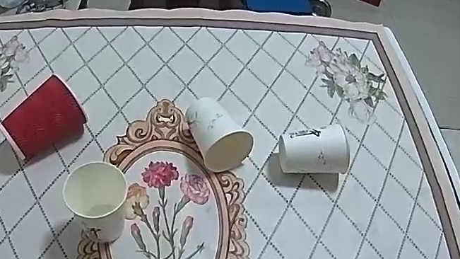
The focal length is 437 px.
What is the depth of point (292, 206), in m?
0.582
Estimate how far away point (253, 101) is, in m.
0.694
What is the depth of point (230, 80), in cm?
72.1
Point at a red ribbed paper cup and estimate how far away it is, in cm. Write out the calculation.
Location: (43, 118)
Endpoints: (11, 147), (76, 97)
Size in the image = √((76 − 11)² + (147 − 97)²) = 82 px
Physical size ≈ 11.3 cm
Distance from the camera = focal length × physical size / size in the image = 437 × 11.3 / 82 = 60.2 cm
